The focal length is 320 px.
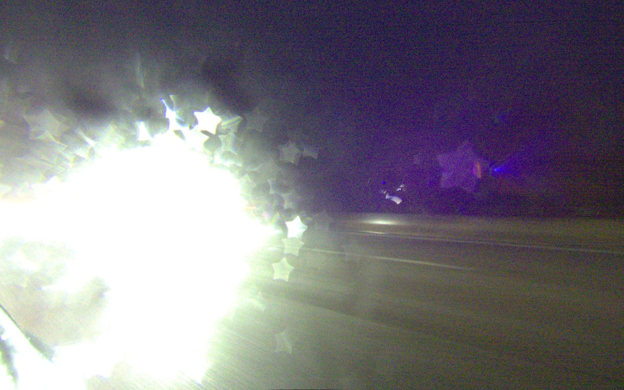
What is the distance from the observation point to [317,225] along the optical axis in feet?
49.1

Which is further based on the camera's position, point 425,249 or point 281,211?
point 281,211

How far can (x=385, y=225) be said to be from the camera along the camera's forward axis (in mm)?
12827

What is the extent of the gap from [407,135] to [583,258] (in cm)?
3575

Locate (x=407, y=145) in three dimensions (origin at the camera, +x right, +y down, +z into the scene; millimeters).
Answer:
(12964, -6065, 41757)

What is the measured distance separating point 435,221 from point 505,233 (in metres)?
2.24

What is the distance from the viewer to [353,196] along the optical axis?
46.4 m

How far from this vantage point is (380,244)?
31.8ft

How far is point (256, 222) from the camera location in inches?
697

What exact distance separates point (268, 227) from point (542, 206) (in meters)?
11.2

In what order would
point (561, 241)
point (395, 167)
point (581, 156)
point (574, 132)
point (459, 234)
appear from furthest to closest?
point (395, 167), point (581, 156), point (574, 132), point (459, 234), point (561, 241)

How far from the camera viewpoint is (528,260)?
6996 millimetres

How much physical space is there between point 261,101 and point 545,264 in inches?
284

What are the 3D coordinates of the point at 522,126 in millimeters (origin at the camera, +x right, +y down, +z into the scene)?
(20706, -6269, 31247)

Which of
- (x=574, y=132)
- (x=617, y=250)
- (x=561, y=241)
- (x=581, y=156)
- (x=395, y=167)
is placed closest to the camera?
(x=617, y=250)

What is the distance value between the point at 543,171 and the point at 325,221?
27.3 meters

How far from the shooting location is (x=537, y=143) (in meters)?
31.0

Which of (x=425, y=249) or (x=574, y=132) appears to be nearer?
(x=425, y=249)

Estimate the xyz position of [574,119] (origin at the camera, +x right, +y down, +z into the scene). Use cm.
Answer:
(2349, -636, 2848)

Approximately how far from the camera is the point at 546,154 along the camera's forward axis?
30.5m

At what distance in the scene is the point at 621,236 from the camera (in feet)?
28.1

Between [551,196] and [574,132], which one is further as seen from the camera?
[551,196]

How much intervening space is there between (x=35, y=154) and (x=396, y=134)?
1681 inches
